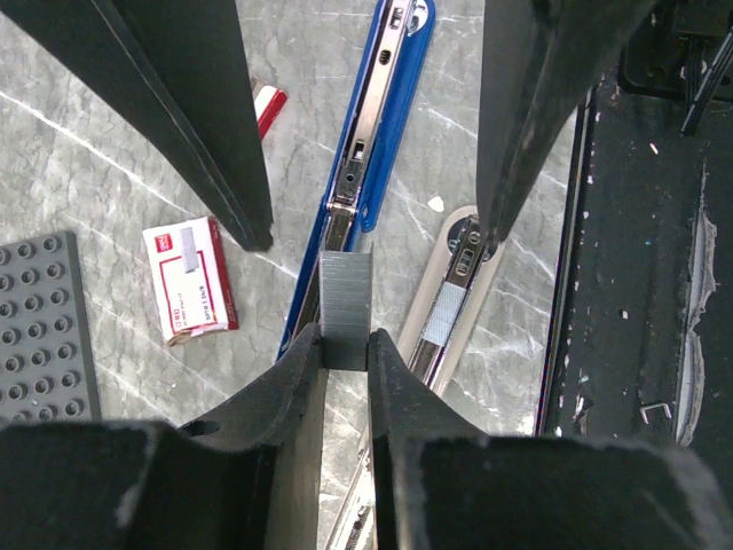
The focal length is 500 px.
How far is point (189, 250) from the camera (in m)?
0.280
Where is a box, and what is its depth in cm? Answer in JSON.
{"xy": [191, 285], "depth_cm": 27.8}
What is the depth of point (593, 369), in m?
0.268
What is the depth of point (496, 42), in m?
0.093
